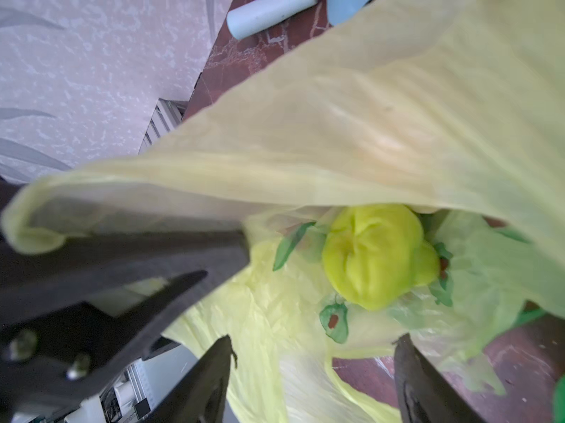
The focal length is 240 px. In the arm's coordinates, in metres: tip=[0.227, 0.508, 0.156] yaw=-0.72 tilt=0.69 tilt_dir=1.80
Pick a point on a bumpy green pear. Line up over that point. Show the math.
Bumpy green pear: at (375, 256)
Spot straight below the gripper: (361, 301)
Gap right in the image ~ 0.007 m
Gap up in the image ~ 0.025 m
Image right, in the arm's axes = (cos(yaw), sin(yaw)) = (cos(-0.72), sin(-0.72)) = (0.752, -0.659)
Image up, in the arm's axes = (-sin(yaw), cos(yaw)) = (0.659, 0.752)
Move = gap right * image right + gap up * image up = 0.007 * (0.752, -0.659) + 0.025 * (0.659, 0.752) = (0.022, 0.014) m
Target = tip + move = (0.227, 0.508) + (0.022, 0.014) = (0.249, 0.522) m
Distance to move = sqrt(0.022**2 + 0.014**2) = 0.026 m
Lined up before the move (within 0.02 m)? 0.026 >= 0.02, so no
